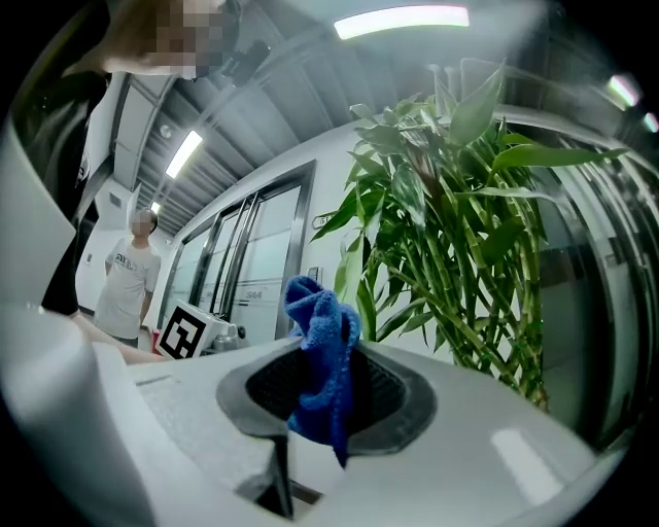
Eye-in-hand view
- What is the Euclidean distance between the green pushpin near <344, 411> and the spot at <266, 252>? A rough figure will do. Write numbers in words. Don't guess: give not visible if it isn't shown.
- not visible
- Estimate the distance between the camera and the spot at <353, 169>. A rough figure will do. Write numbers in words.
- Twenty-one inches
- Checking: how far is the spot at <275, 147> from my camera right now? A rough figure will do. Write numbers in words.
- Seventy-five inches
